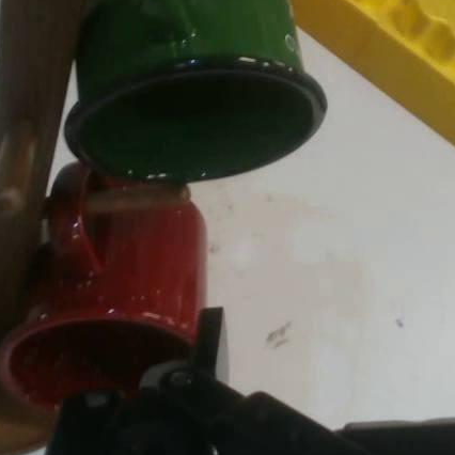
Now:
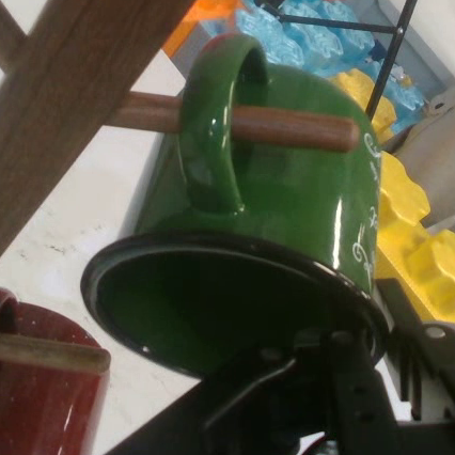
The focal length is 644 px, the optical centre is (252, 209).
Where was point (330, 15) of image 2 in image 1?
out of view
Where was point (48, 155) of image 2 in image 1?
out of view
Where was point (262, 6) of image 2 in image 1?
out of view
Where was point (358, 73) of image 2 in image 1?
out of view
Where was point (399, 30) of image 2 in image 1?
out of view
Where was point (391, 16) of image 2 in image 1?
out of view
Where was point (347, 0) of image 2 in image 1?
out of view
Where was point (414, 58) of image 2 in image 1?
out of view
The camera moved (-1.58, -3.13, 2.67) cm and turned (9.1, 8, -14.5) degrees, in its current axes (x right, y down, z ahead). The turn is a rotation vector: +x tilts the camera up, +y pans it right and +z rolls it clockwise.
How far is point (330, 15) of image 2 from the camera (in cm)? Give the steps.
Match in image 1: out of view, so can't triangulate
Depth by eye ≈ 123.2 cm
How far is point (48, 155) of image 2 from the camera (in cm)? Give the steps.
Match in image 1: out of view, so can't triangulate
Depth by eye ≈ 15.4 cm
